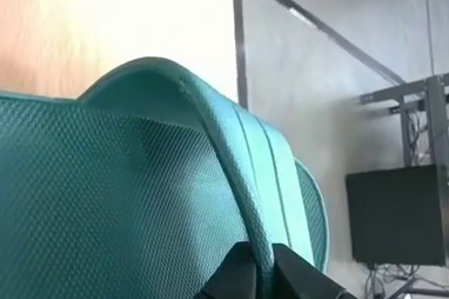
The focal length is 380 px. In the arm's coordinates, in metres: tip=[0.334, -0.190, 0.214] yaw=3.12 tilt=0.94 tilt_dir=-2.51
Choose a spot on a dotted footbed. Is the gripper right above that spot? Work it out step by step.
Dotted footbed: pixel (35, 207)
Spot straight below the gripper: (196, 256)
Gap right in the picture ≈ -0.047 m
Gap up in the picture ≈ 0.013 m
Picture right, in the arm's axes = (cos(yaw), sin(yaw)) = (cos(3.12), sin(3.12)) = (-1.000, 0.022)
Picture up, in the arm's axes = (-sin(yaw), cos(yaw)) = (-0.022, -1.000)
Move = gap right × picture right + gap up × picture up = -0.047 × (-1.000, 0.022) + 0.013 × (-0.022, -1.000) = (0.047, -0.014) m
New position = tip + move = (0.334, -0.190) + (0.047, -0.014) = (0.381, -0.204) m
Length of the move = √(0.047² + (-0.014)²) = 0.049 m
Lined up (within 0.02 m)? 0.049 ≥ 0.02, so no
